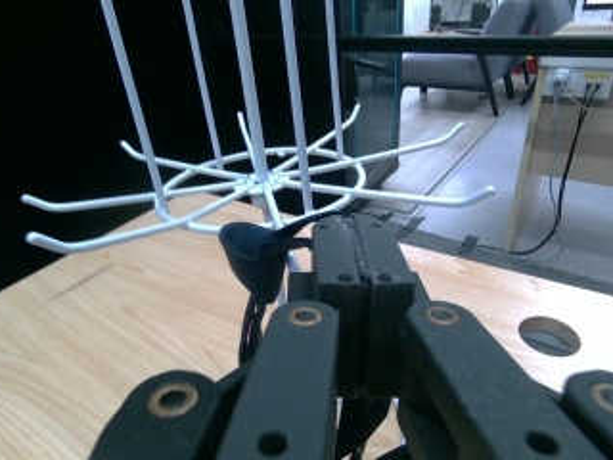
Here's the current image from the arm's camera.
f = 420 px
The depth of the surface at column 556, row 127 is 125 centimetres.
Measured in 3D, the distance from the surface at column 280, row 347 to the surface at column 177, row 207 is 61 centimetres.
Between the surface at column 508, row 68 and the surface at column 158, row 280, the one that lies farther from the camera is the surface at column 508, row 68.
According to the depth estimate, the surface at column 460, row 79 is 279 centimetres from the camera.
